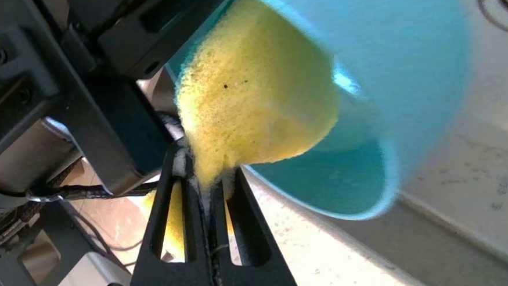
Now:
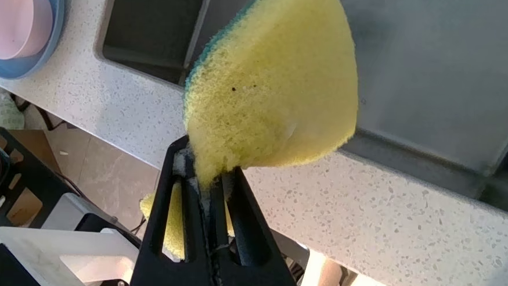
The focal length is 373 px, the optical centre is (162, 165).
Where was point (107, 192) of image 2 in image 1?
hidden
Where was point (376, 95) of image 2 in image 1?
[490, 196]
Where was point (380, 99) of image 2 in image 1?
[494, 203]
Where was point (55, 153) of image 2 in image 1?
hidden
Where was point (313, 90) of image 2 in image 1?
moved
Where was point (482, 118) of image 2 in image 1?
out of view
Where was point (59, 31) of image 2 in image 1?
hidden
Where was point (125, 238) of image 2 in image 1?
out of view
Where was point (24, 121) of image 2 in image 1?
hidden
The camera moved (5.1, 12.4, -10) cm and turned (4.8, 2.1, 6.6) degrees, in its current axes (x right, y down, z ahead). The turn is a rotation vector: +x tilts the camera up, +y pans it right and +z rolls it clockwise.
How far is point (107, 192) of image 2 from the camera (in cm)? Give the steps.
Same point in image 1: hidden, so can't triangulate
Depth by eye: about 174.2 cm
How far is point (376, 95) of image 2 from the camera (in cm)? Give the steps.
Same point in image 1: (490, 196)
Lens distortion: too large to triangulate
Depth by eye: about 51.1 cm
